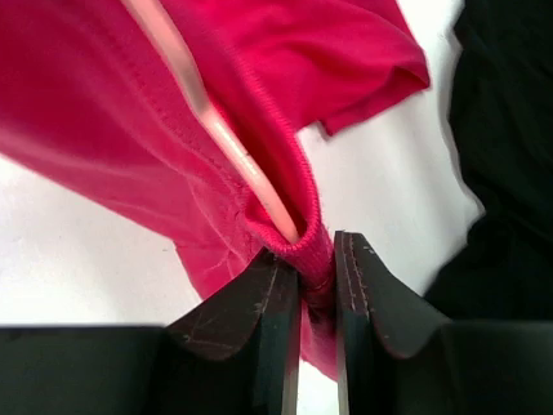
lens-to-pixel <107, 251> distance (centimetres) ... 35.3
more distant: the collar @ <320, 258> or pixel <169, 267> ... pixel <169, 267>
more distant: pixel <455, 331> or pixel <499, 228> ... pixel <499, 228>
